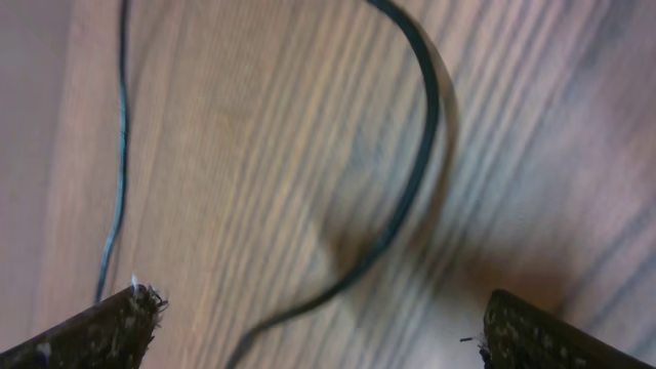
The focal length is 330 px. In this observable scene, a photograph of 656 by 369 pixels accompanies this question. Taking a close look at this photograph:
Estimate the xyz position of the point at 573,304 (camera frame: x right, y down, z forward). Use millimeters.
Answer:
(75, 37, 100)

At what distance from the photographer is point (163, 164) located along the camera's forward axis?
215 mm

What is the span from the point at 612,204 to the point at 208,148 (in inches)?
7.01

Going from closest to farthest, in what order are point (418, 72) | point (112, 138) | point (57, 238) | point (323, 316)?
point (418, 72) → point (323, 316) → point (112, 138) → point (57, 238)

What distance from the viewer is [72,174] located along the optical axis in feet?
0.967

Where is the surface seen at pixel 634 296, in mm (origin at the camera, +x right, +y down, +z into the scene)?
(86, 32, 92)

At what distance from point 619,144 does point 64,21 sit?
0.397m

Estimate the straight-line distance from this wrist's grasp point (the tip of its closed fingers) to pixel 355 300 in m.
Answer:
0.050

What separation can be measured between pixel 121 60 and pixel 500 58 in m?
0.248

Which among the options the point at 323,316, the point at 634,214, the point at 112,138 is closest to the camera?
the point at 634,214

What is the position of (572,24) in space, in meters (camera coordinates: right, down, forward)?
(0.072, -0.046, 0.097)

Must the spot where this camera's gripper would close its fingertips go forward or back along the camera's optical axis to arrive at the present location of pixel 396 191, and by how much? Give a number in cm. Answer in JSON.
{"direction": "forward", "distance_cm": 3.4}

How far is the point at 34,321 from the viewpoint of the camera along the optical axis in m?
0.367

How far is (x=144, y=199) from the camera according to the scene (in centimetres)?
23.0

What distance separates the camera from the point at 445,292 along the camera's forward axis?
0.120 m

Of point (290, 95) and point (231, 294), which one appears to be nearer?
point (290, 95)

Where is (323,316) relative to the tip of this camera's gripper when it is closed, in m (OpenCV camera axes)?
(-0.001, 0.026, 0.055)

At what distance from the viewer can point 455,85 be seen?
11.5 cm

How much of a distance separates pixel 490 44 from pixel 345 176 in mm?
70

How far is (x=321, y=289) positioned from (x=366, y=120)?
7.7cm

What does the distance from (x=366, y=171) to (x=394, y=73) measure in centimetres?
4.0

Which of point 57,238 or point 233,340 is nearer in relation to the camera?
point 233,340

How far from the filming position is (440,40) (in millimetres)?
118

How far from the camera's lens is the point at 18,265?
34.5 cm

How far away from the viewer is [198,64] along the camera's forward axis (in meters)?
0.191

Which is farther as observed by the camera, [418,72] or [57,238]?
[57,238]

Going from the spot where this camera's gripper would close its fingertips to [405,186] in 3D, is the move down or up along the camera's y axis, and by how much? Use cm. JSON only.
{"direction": "up", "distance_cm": 3.3}
